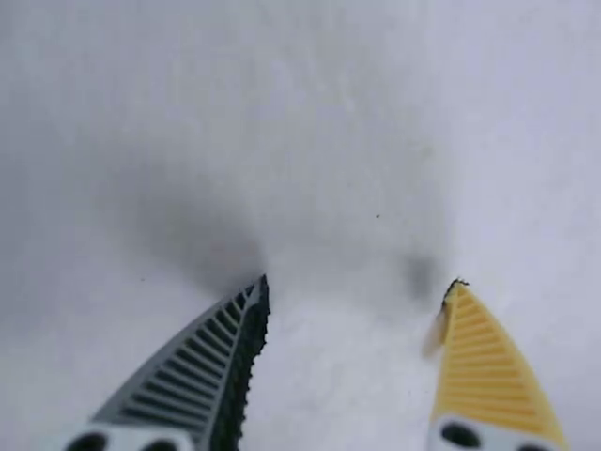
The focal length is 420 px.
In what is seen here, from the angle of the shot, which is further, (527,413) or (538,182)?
(538,182)

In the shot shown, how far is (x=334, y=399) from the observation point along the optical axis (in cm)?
13.0

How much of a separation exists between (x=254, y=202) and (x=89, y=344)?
0.197 feet

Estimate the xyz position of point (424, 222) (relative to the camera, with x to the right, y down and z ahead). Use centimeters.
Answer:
(3.5, -0.1, 11.8)

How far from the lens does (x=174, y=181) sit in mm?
108

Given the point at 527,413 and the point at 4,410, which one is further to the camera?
the point at 4,410

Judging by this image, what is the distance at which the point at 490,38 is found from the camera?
0.108 meters

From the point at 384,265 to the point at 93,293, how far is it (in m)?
0.080

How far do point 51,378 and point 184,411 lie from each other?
5.8 cm

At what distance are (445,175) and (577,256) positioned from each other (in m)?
0.049

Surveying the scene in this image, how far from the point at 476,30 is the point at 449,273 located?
0.214 ft

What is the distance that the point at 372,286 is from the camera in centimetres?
12.2

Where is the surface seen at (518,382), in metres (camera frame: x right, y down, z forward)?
(0.044, 0.031, 0.086)

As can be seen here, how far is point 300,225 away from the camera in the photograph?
11.5cm

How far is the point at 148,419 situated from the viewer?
0.266 ft

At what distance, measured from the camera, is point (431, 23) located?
106 mm

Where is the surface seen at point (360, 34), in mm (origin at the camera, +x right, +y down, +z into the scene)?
(15, -48, 105)

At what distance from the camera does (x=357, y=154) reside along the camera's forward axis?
4.40 inches

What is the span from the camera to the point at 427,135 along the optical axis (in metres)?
0.112

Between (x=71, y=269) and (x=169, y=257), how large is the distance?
2.5 centimetres
